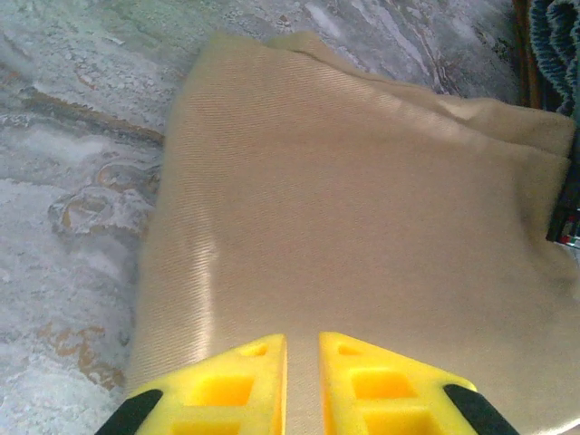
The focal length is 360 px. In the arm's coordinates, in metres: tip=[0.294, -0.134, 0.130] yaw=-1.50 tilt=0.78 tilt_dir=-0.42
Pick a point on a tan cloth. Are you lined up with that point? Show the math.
Tan cloth: at (349, 201)
Going straight down, the gripper lands at: (217, 325)
Gap right in the picture: about 0.080 m
Gap up in the picture: about 0.074 m
Picture right, in the arm's axes = (cos(yaw), sin(yaw)) = (cos(-1.50), sin(-1.50)) = (0.071, -0.997)
Picture up, in the arm's axes = (-sin(yaw), cos(yaw)) = (0.997, 0.071)
Move = gap right * picture right + gap up * picture up = 0.080 * (0.071, -0.997) + 0.074 * (0.997, 0.071) = (0.079, -0.075) m
Target = tip + move = (0.294, -0.134) + (0.079, -0.075) = (0.373, -0.209) m
Distance to move = sqrt(0.079^2 + (-0.075)^2) = 0.109 m
Lined up (within 0.02 m)? 0.109 >= 0.02, so no
